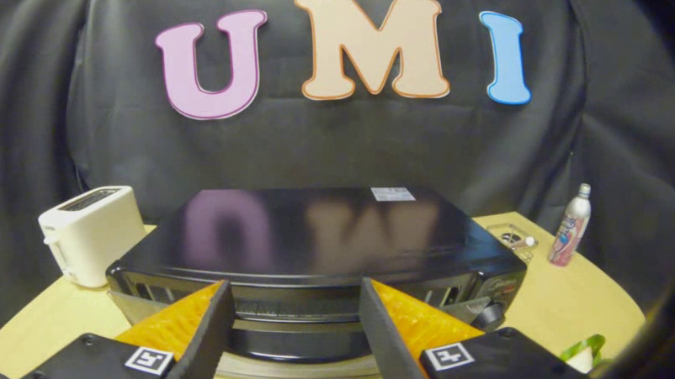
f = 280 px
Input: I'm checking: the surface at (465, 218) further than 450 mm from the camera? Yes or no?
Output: no
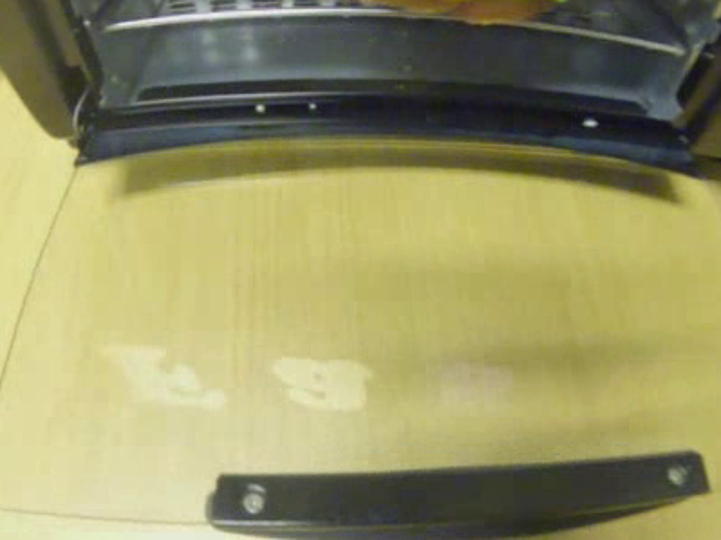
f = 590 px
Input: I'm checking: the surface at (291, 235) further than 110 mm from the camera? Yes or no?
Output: yes
